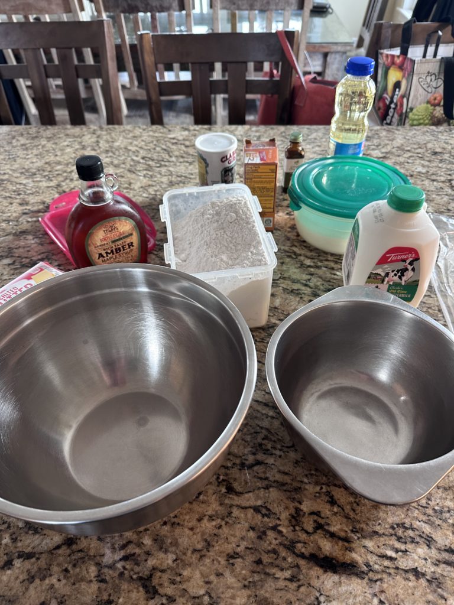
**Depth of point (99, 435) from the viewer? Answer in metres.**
Depth: 0.803 metres.

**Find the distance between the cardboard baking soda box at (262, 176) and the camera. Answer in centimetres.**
96.9 centimetres from the camera.

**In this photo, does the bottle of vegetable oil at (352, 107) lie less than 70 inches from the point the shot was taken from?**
Yes.

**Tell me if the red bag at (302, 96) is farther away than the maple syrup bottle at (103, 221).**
Yes.

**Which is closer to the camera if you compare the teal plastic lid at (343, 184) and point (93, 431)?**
The closer one is point (93, 431).

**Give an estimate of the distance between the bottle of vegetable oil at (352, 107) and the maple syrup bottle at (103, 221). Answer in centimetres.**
Just about 55.7 centimetres.

